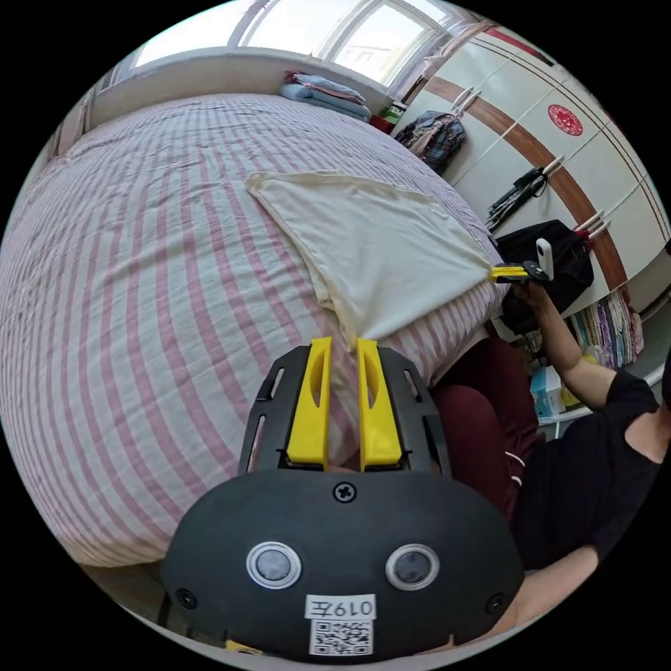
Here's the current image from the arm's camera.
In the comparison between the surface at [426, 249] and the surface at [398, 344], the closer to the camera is the surface at [398, 344].
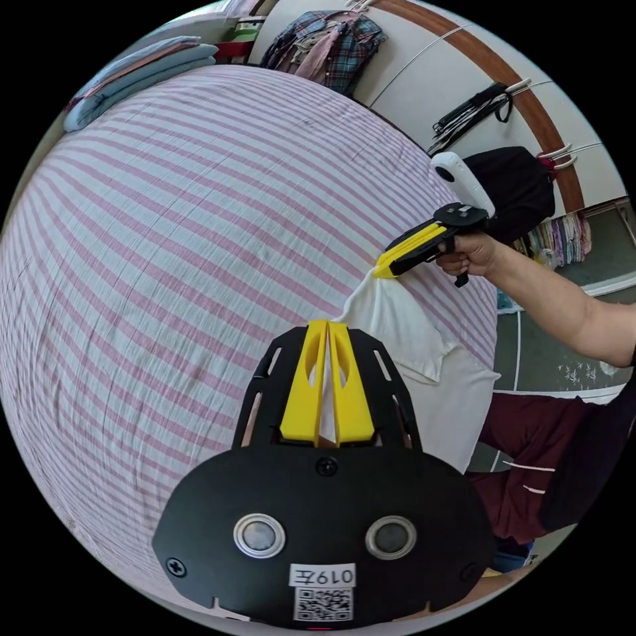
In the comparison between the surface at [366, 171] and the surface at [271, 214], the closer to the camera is the surface at [271, 214].
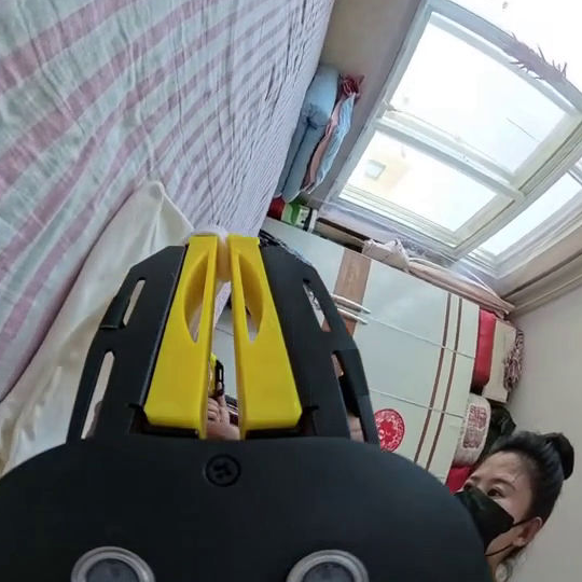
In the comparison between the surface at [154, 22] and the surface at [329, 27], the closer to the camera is the surface at [154, 22].
